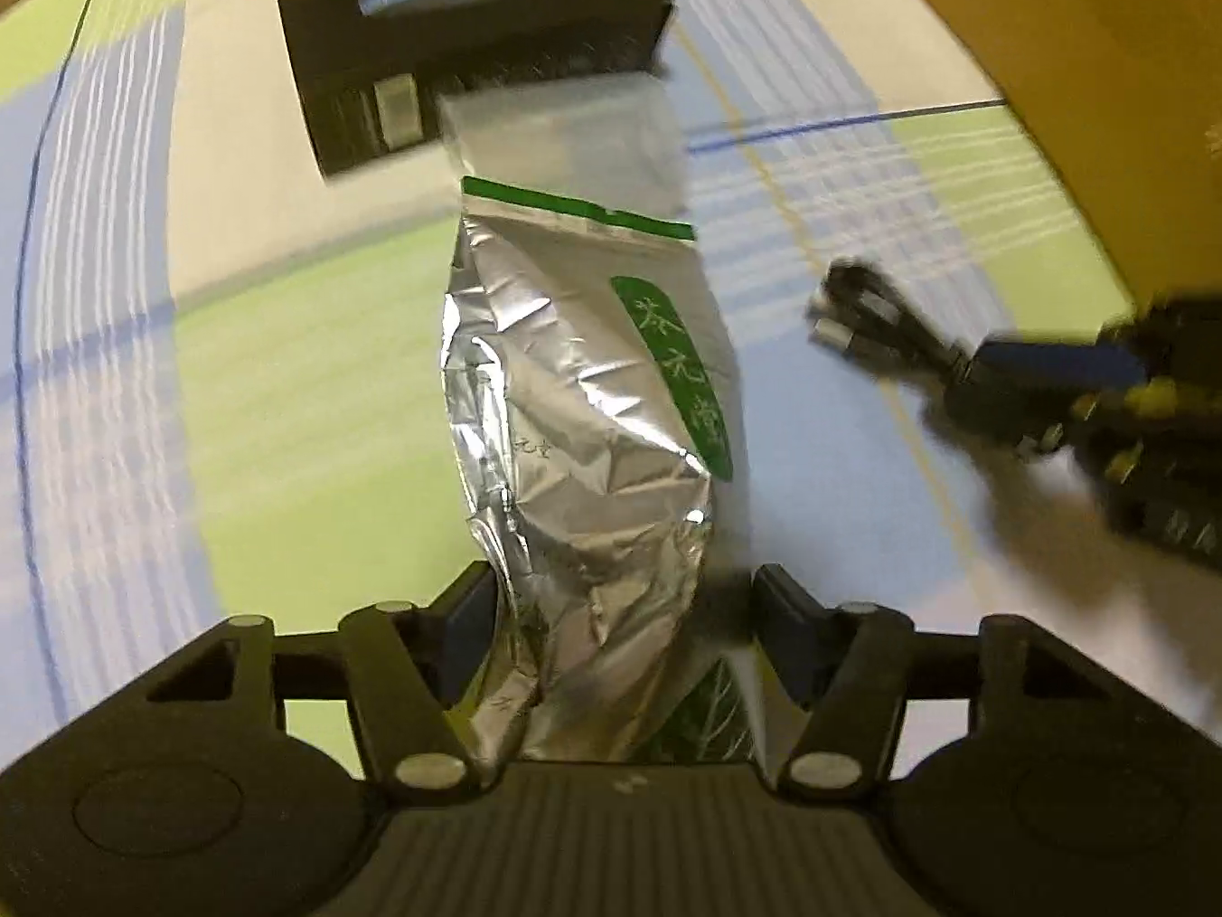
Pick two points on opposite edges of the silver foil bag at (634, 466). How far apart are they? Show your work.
Actual span ≈ 6.1 cm
Edges: (461, 473), (745, 463)
Apparent span = √((745 − 461)² + (473 − 463)²) = 284 px
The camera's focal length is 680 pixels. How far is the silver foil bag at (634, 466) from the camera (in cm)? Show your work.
Distance from the camera = focal length × actual span ÷ apparent span = 680 × 6.1 ÷ 284 = 14.6 cm
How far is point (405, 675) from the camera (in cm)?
7.9
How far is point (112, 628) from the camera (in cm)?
15.2
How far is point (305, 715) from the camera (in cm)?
15.3
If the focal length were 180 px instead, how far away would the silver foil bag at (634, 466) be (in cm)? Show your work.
Distance from the camera = focal length × actual span ÷ apparent span = 180 × 6.1 ÷ 284 = 3.9 cm
